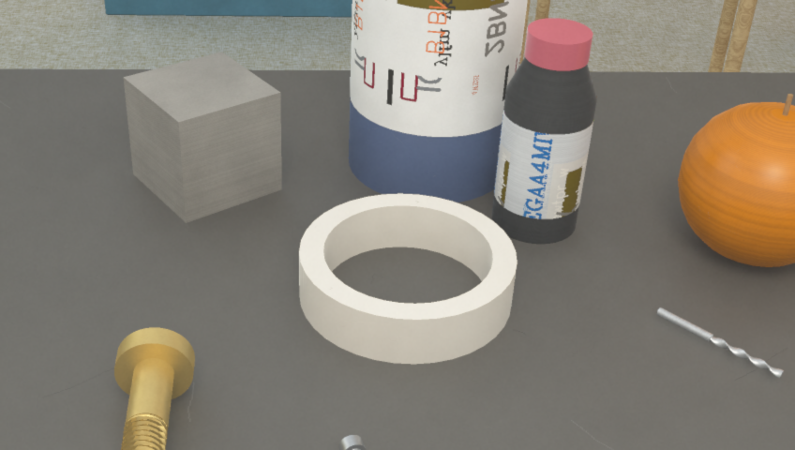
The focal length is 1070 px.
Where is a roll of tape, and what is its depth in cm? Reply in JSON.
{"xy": [406, 322], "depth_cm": 44.2}
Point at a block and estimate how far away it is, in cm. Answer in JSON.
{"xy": [204, 134], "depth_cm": 51.6}
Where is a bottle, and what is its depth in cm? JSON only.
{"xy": [546, 134], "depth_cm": 50.0}
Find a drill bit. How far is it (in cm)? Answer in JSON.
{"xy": [716, 340], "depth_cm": 47.3}
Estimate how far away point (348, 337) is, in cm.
45.5
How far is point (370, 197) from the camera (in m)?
0.52
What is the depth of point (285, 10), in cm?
252.7
